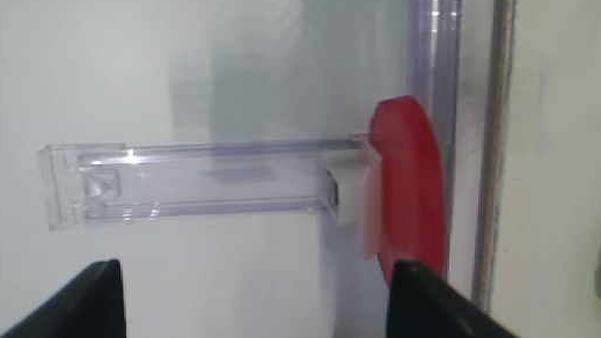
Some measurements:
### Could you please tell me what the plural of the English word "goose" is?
Geese

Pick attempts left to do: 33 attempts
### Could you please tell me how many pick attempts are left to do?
33 attempts

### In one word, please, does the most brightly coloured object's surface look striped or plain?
Plain

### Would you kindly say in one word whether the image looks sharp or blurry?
Blurry

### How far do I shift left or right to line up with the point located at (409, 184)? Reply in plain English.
0.053 m to the right to line up with the point located at (409, 184).

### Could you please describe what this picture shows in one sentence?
A clear plastic rail-like piece and a curved red object are seen close up against a pale surface, with two dark gripper tips at the bottom.

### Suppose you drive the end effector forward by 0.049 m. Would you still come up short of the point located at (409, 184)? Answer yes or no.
Yes.

